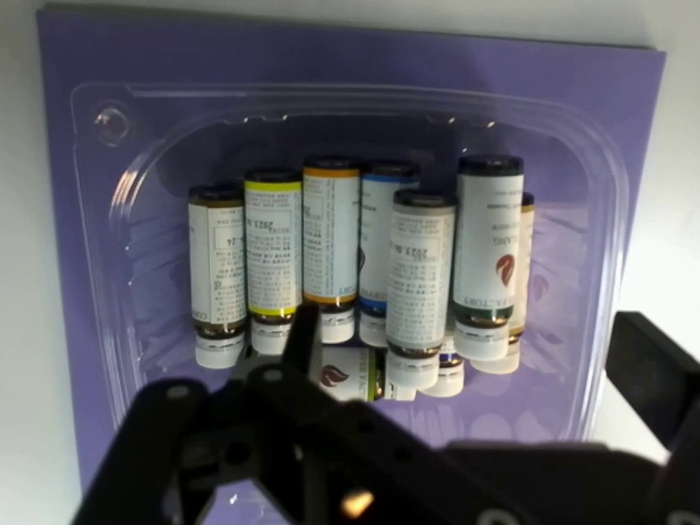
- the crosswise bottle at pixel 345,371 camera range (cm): 23.6
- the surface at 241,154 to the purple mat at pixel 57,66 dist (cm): 8.4
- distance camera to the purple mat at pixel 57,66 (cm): 23.2
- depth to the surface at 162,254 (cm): 25.0
